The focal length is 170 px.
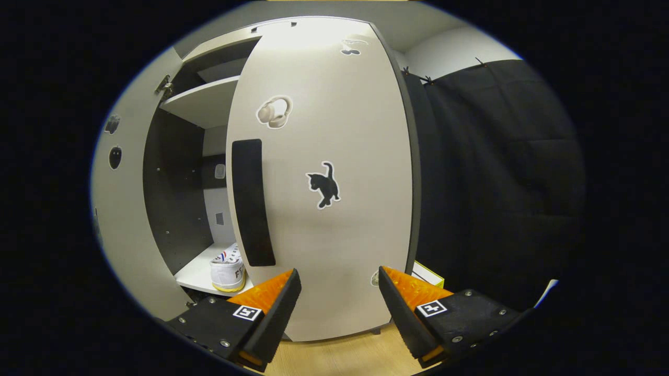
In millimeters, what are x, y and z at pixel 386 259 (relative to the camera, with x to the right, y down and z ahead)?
(86, 129, 253)

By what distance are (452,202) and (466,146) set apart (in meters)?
0.379

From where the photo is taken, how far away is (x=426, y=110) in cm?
80.7

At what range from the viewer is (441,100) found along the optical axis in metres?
0.778

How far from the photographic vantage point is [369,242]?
0.240 meters

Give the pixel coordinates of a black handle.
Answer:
[253,202]

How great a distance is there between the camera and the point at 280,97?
18.6 centimetres

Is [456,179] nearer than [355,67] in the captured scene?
No

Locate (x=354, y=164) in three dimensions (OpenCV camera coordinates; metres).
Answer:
(0.026, -0.043, 0.221)

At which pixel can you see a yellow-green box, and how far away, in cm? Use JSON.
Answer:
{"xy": [428, 274], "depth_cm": 31.1}

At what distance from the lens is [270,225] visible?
20.0cm

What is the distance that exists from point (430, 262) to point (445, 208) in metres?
0.370

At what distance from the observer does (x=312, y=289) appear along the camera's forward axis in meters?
0.229

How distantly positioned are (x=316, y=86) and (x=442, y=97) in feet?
3.533

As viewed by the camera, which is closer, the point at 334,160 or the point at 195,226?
the point at 334,160

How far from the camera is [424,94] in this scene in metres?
0.825

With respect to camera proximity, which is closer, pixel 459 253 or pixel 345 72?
pixel 345 72

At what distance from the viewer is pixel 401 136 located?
0.779 ft

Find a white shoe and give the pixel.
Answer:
[229,266]

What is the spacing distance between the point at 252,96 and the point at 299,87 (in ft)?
0.224
